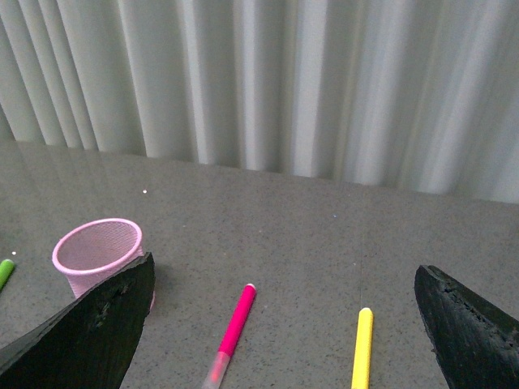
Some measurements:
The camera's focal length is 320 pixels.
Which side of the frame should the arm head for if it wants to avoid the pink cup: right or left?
right
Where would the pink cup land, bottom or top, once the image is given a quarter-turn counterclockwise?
bottom
